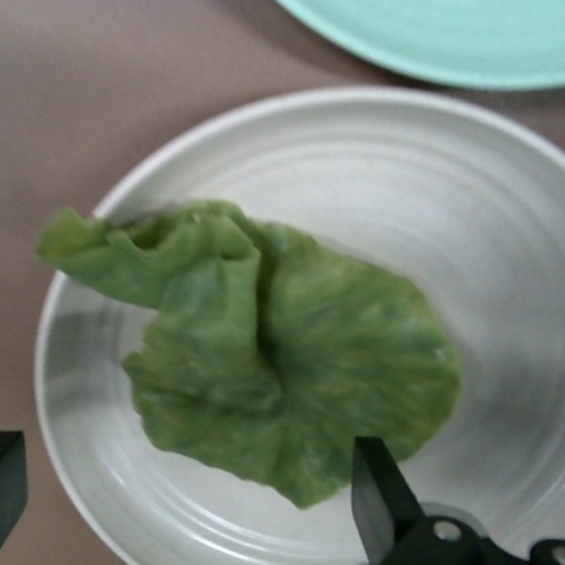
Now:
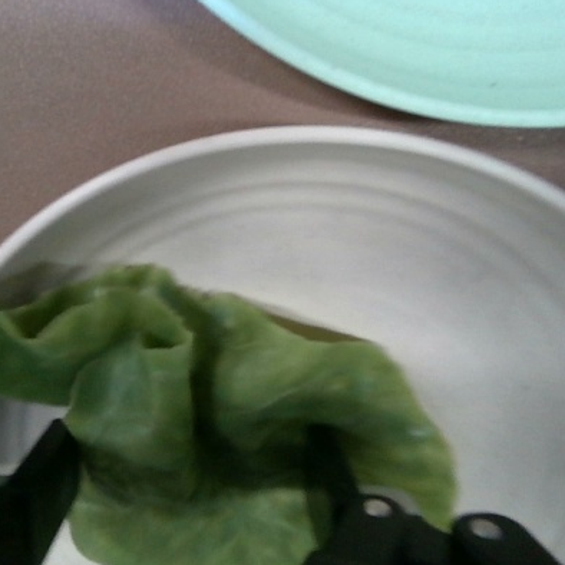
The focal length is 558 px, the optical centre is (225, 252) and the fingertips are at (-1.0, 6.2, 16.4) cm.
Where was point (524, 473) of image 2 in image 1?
[512, 370]
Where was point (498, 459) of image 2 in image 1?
[491, 356]
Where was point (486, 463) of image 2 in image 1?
[481, 360]
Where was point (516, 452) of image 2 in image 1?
[506, 352]
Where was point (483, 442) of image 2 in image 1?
[480, 344]
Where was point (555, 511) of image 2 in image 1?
[539, 400]
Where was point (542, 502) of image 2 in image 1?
[528, 394]
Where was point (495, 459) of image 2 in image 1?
[488, 356]
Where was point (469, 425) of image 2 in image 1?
[469, 329]
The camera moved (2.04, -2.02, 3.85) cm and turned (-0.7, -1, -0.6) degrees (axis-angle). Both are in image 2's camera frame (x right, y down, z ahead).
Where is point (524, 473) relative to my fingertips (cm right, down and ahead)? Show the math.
Same point in image 1: (512, 370)
Lens distortion: small
Without the rotation = (512, 370) rotated by (0.7, 1, 0.6) degrees = (522, 367)
Disparity in y = 367 - 473 = -106 px
Pixels from centre = 367 - 252 = 115 px
Depth = (focal length * move down - pixels from centre * move ahead) / disparity = (558 * (-2.02) - 115 * 3.85) / (-106) = (-1127.16 - 442.75) / (-106) = -1569.91 / (-106) = 14.8 cm
Right of the camera = (x - centre x) * depth / focal length = (524 - 225) * 14.8 / 558 = 7.9 cm
Down from the camera = (y - centre y) * depth / focal length = (473 - 252) * 14.8 / 558 = 5.9 cm
From the fingertips = (right, down, depth) - fingertips = (7.9, 5.9, 14.8) - (-1.0, 6.2, 16.4) = (8.9, -0.3, -1.6) cm
Would closing now pinch that exact spot? no
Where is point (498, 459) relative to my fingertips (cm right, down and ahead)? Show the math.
Same point in image 1: (491, 356)
Lens distortion: small
Without the rotation = (491, 356) rotated by (0.7, 1, 0.6) degrees = (501, 353)
Disparity in y = 353 - 459 = -106 px
Pixels from centre = 353 - 252 = 101 px
Depth = (focal length * move down - pixels from centre * move ahead) / disparity = (558 * (-2.02) - 101 * 3.85) / (-106) = (-1127.16 - 388.85) / (-106) = -1516.01 / (-106) = 14.3 cm
Right of the camera = (x - centre x) * depth / focal length = (498 - 225) * 14.3 / 558 = 7.0 cm
Down from the camera = (y - centre y) * depth / focal length = (459 - 252) * 14.3 / 558 = 5.3 cm
From the fingertips = (right, down, depth) - fingertips = (7.0, 5.3, 14.3) - (-1.0, 6.2, 16.4) = (8.0, -0.9, -2.1) cm
Would closing now pinch that exact spot? no
